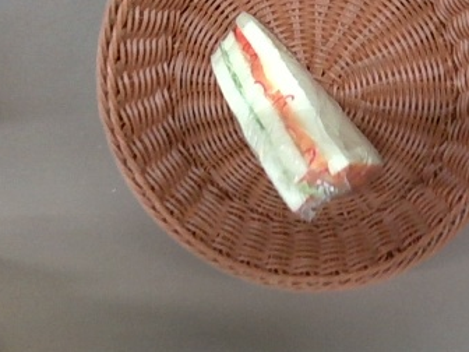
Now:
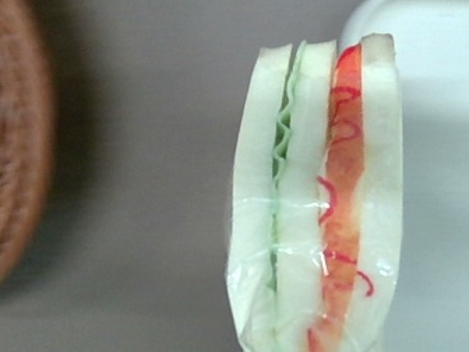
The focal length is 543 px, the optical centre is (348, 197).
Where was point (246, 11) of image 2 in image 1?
out of view
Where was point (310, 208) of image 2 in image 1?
out of view
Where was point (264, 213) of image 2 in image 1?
out of view
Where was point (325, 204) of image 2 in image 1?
out of view
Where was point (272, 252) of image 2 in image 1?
out of view
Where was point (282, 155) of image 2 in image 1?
out of view
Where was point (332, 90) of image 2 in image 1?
out of view
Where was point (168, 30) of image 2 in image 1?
out of view
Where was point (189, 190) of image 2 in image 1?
out of view
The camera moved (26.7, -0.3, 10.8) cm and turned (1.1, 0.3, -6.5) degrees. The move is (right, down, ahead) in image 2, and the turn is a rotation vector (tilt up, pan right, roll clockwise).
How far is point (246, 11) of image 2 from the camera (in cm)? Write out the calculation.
Match in image 1: out of view, so can't triangulate
Depth by eye ≈ 29.4 cm
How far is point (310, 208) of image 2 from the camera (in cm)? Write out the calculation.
Match in image 1: out of view, so can't triangulate
Depth by eye ≈ 13.9 cm
